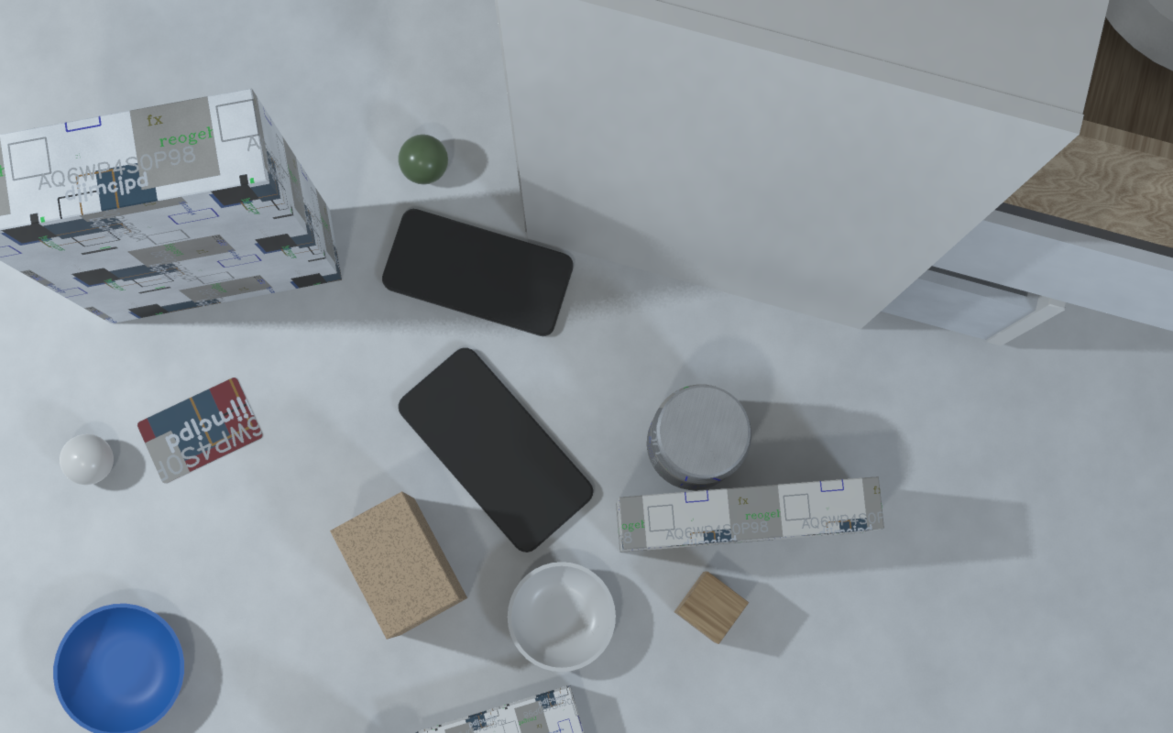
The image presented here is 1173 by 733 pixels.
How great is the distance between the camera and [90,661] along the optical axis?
1105 mm

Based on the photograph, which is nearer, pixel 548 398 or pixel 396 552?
pixel 396 552

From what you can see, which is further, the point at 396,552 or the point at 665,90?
the point at 396,552

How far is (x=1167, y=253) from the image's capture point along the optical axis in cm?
98.5

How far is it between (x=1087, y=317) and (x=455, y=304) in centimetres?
50.6

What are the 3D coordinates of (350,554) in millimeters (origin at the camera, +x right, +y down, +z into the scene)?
(-170, 136, 1040)

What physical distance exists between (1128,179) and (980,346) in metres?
0.427

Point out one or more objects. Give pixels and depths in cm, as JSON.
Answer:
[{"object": "ball", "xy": [422, 159], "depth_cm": 113.3}]

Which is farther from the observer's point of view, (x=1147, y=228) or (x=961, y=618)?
(x=961, y=618)

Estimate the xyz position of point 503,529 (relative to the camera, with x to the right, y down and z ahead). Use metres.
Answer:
(-0.064, 0.126, 1.121)

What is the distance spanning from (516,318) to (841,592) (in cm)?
33.3

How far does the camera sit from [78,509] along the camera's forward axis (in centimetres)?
112.8

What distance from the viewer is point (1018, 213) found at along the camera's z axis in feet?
3.243

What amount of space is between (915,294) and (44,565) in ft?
2.292

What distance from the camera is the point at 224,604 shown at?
1118 millimetres

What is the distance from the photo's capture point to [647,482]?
1136mm

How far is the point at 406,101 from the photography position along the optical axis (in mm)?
1181

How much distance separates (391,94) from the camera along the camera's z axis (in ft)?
3.876
